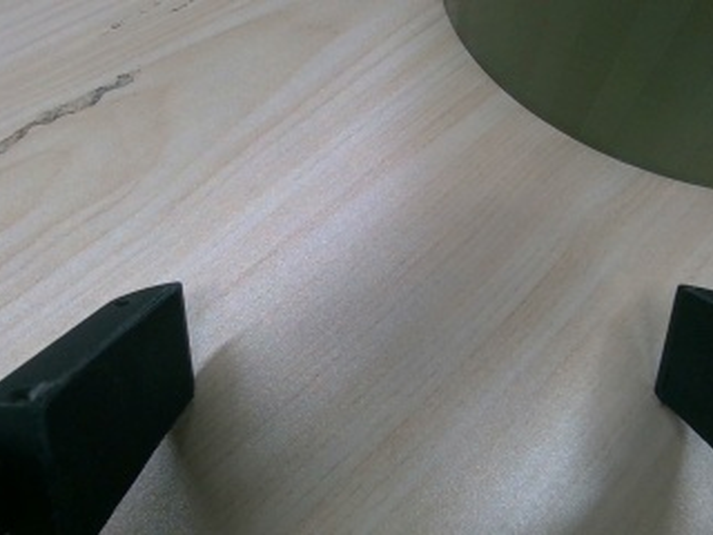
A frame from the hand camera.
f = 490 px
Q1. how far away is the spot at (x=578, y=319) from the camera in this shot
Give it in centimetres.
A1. around 10cm

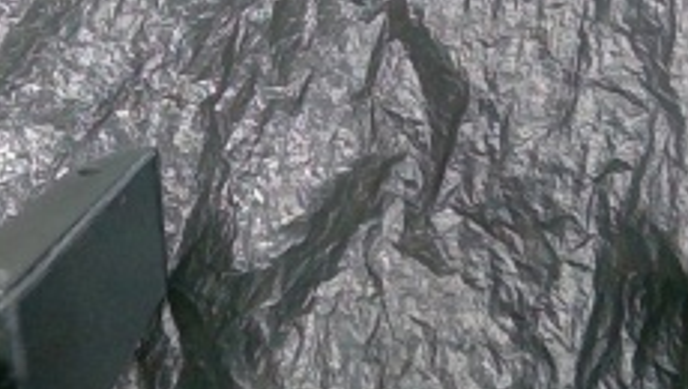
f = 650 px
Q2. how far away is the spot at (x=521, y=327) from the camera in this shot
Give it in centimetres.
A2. around 10cm

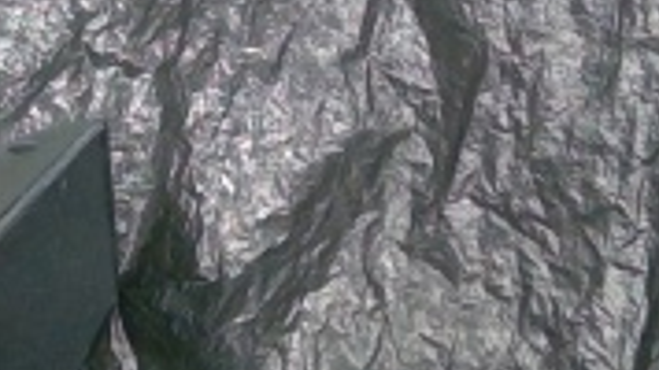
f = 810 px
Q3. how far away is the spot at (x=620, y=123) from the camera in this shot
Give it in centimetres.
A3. around 11cm

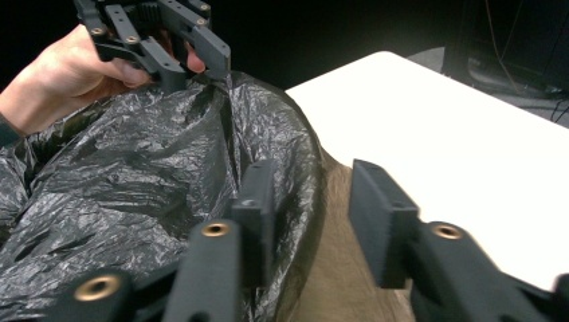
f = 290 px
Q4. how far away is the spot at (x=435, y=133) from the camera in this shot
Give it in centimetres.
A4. around 39cm

